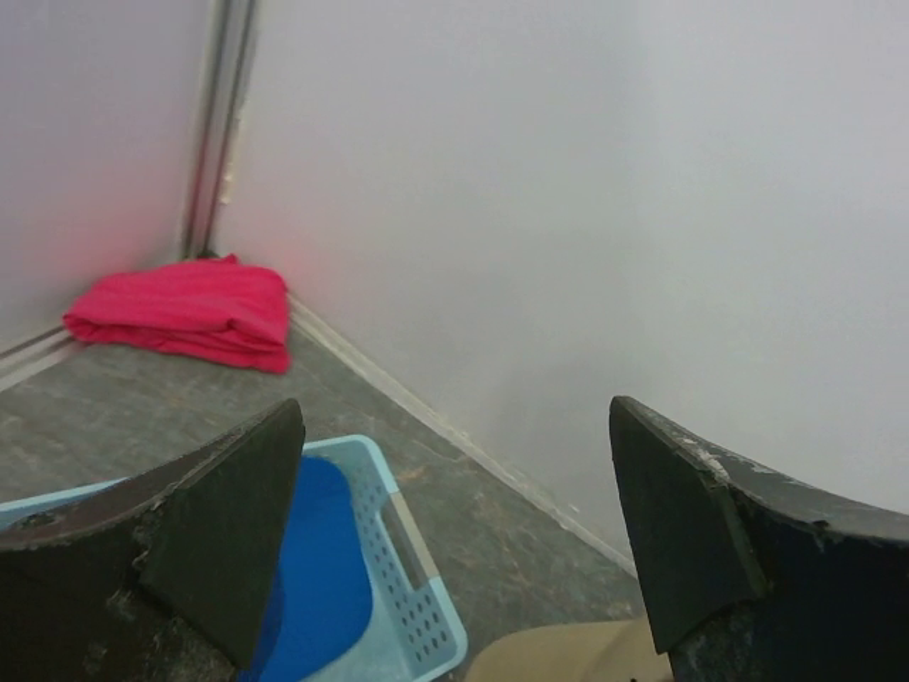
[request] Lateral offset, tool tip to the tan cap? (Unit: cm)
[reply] 9.6 to the right
